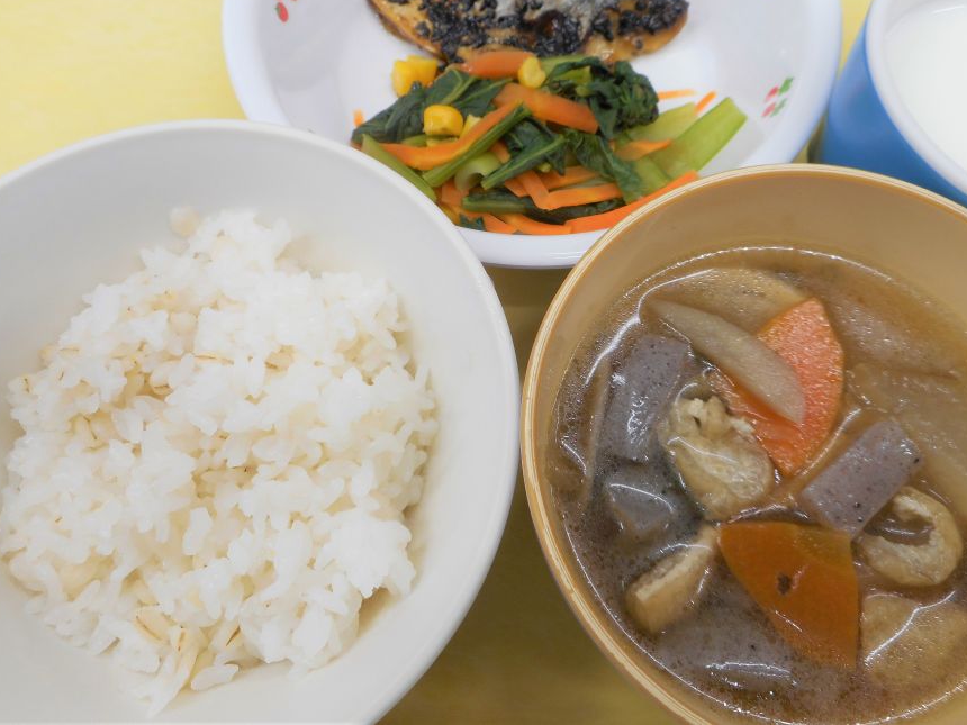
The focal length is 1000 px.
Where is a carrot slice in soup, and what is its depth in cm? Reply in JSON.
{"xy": [814, 379], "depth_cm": 16.8}
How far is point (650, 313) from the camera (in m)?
0.173
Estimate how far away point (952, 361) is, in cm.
17.1
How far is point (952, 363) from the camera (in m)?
0.171
